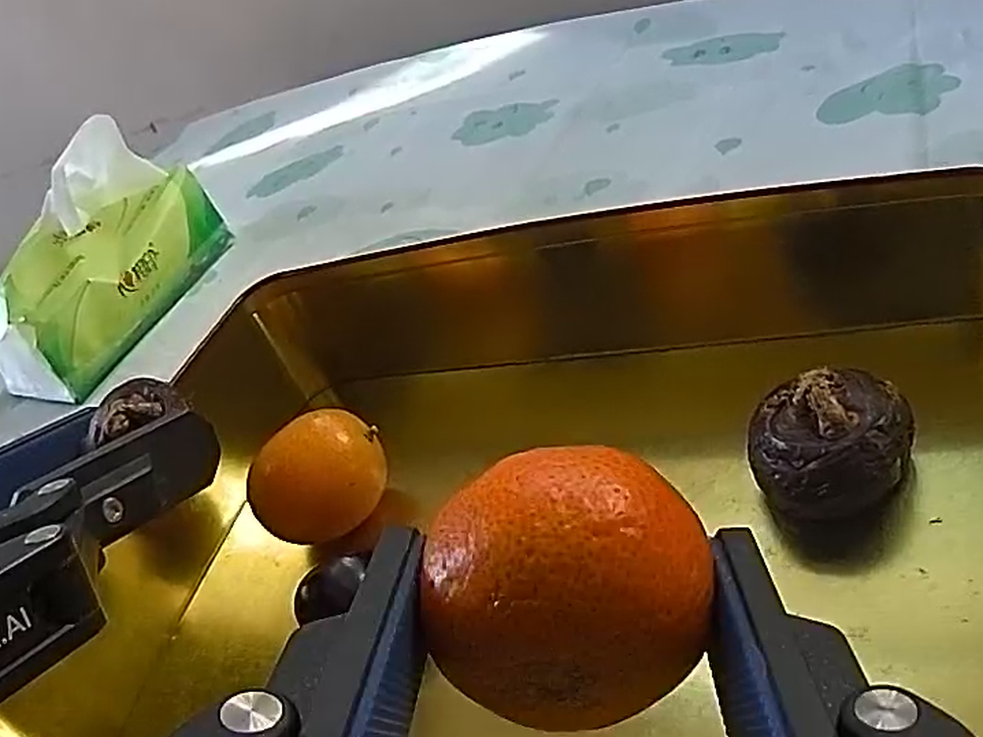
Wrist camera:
Query: After a 180-degree roll of the camera about its lens axis, is the big orange at pixel (x=567, y=581) pictured to the left or right of the smaller orange fruit at pixel (x=315, y=482)?
Result: left
Query: If the image were flipped so that left becomes right, which side of the dark round fruit at pixel (x=833, y=433) would the wrinkled dark fruit at pixel (x=141, y=402) be on, left or right?
Result: right
Query: Would pushing the dark round fruit at pixel (x=833, y=433) to the right, as seen from the camera, move it toward the wrinkled dark fruit at pixel (x=141, y=402)?
Result: no
Query: If the camera may only move in a straight line, which of the big orange at pixel (x=567, y=581) or the wrinkled dark fruit at pixel (x=141, y=402) is the longer trip to bump?
Result: the wrinkled dark fruit
Query: Where, left or right, would the smaller orange fruit at pixel (x=315, y=482) be in a left-right mirrored copy of the picture?
Result: right
Query: If a sensor reports each object's distance from the lens in meters, which reading would be lower, the wrinkled dark fruit at pixel (x=141, y=402) or the big orange at pixel (x=567, y=581)?
Result: the big orange
